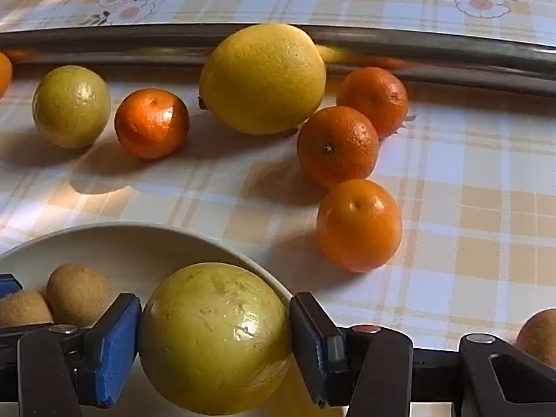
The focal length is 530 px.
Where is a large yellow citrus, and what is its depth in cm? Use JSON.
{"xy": [265, 76], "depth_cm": 24.7}
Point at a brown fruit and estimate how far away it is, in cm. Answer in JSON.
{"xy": [553, 336], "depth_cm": 14.9}
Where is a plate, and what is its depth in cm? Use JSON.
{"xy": [135, 257], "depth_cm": 22.2}
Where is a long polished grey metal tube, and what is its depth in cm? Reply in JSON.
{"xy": [491, 64], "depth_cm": 24.6}
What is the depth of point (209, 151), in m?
0.281
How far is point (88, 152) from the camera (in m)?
0.304
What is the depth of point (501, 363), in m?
0.079
